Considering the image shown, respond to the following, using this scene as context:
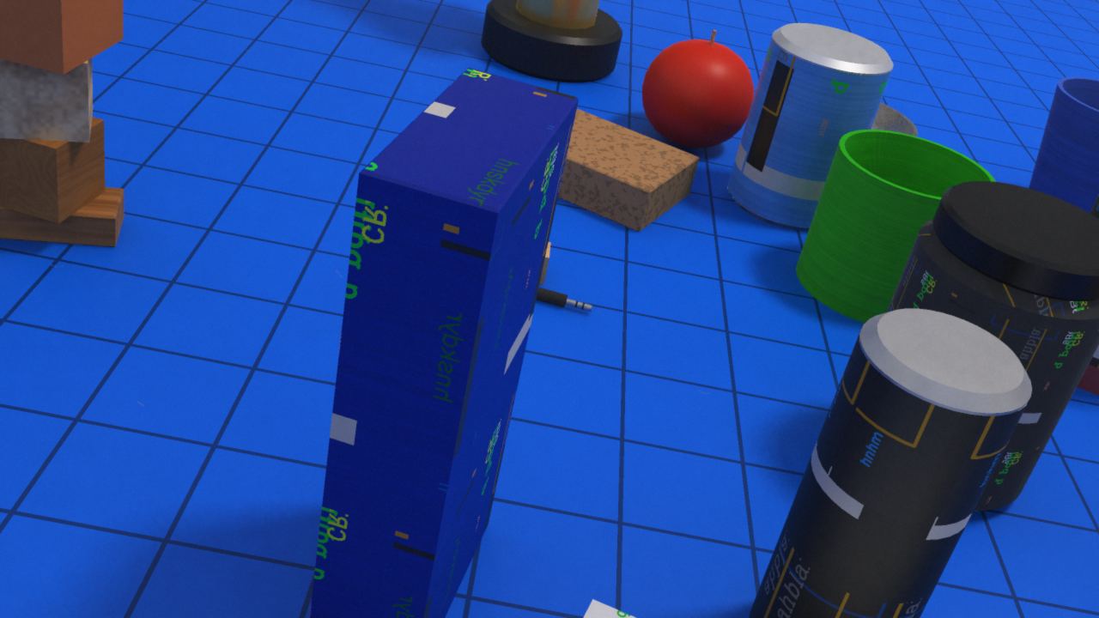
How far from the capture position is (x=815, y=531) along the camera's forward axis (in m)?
0.375

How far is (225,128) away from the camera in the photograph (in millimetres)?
692

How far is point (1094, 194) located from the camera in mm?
773

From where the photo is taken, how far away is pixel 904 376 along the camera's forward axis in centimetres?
33.8

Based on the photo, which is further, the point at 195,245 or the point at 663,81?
the point at 663,81

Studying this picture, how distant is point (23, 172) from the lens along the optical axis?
527 millimetres

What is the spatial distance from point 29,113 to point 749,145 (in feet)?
1.336

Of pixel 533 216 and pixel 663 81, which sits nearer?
pixel 533 216

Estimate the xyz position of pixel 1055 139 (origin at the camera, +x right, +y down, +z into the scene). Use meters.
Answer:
(0.340, -0.114, 0.778)

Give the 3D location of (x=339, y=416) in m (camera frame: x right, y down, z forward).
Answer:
(-0.059, 0.030, 0.323)

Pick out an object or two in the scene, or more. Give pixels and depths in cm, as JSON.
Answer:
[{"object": "can", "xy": [804, 118], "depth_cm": 68.1}, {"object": "cube", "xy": [51, 174], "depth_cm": 52.4}]

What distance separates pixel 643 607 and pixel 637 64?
1.938ft

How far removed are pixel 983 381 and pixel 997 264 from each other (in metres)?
0.125

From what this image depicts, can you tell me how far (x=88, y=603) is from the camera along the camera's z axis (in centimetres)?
37.8

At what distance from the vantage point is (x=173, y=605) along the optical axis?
1.260ft

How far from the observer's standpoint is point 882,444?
34.7 centimetres

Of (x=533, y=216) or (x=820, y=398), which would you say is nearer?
(x=533, y=216)

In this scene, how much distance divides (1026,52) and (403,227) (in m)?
1.066
